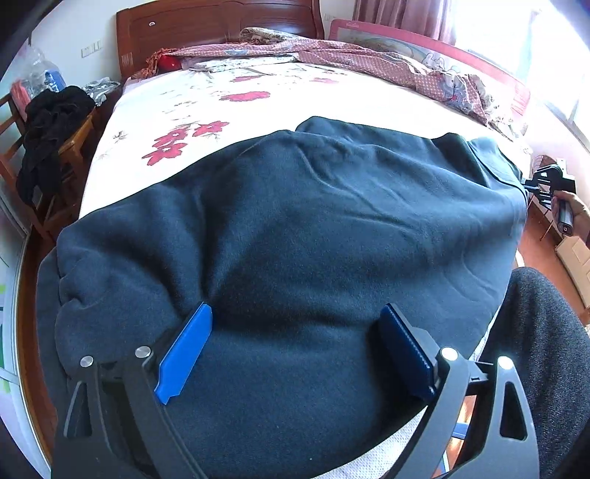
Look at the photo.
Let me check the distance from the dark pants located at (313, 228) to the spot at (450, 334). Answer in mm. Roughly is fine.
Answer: 104 millimeters
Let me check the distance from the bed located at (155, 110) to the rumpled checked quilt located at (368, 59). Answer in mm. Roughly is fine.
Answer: 914 millimeters
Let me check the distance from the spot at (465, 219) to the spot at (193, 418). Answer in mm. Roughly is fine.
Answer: 219 millimeters
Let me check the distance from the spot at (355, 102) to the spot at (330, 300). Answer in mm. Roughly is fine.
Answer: 451 millimeters
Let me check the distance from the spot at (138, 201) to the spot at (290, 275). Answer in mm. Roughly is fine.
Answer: 119 millimeters
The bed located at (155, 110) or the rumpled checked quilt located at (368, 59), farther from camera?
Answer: The rumpled checked quilt
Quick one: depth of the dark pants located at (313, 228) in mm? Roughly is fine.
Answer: 133 millimeters
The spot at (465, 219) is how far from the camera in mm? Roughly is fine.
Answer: 145 millimeters
